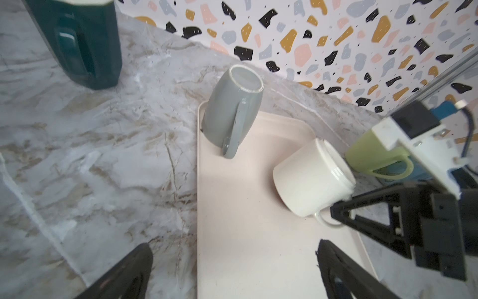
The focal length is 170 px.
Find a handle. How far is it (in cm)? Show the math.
Pixel: (231, 141)
Edge pixels: (226, 157), (245, 98)
Apparent size = sqrt((245 - 226)^2 + (157 - 98)^2) = 62 px
Physical size: about 8.2 cm
Distance = focal length * physical size / apparent size = 170 * 8.2 / 62 = 22.5 cm
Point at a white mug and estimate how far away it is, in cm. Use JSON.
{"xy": [314, 180], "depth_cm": 21.2}
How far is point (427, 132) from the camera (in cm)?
15.8
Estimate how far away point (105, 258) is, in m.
0.163
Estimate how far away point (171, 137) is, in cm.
25.6
